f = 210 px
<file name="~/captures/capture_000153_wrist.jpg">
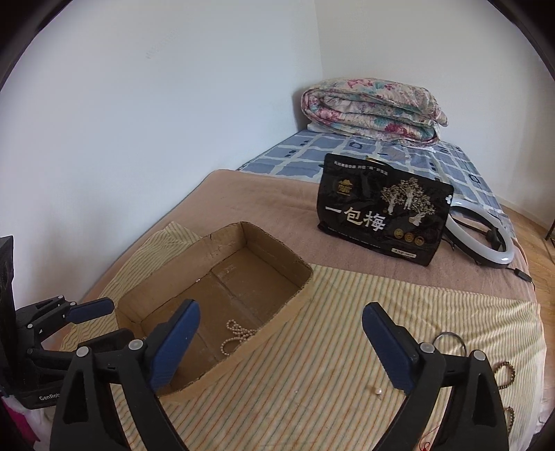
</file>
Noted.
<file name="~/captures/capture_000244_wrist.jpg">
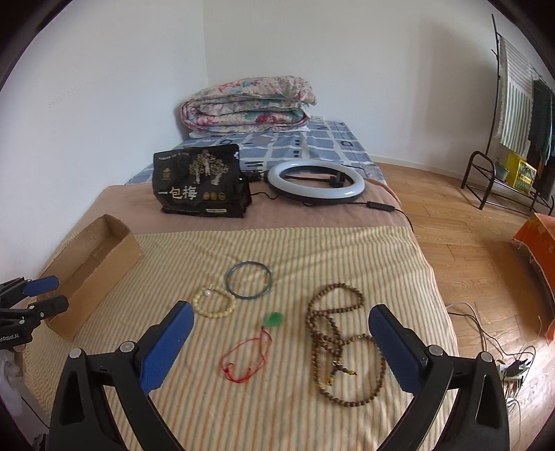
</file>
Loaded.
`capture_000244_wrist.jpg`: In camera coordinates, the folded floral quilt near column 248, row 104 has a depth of 963 mm.
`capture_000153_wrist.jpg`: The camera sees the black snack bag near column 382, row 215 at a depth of 335 mm.
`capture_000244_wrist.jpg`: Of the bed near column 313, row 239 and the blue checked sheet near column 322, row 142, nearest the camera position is the bed.
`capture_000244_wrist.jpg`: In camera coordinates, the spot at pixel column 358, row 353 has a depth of 227 mm.
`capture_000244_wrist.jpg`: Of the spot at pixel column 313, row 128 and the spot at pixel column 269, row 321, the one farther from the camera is the spot at pixel column 313, row 128.
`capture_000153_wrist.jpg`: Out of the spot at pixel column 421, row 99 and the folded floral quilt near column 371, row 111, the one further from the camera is the folded floral quilt near column 371, row 111.
